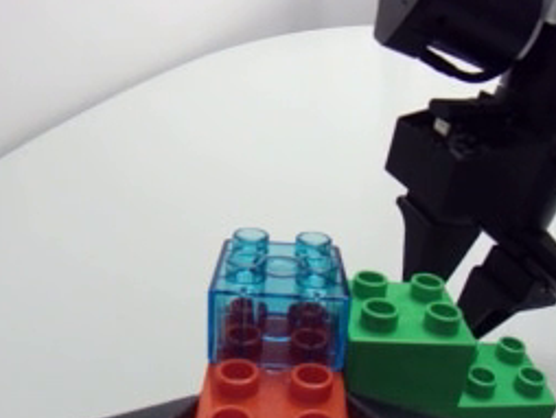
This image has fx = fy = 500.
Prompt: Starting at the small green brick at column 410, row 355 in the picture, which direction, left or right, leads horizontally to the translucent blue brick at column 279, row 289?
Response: left

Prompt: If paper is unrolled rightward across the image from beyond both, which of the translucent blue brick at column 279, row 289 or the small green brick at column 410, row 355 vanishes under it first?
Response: the translucent blue brick

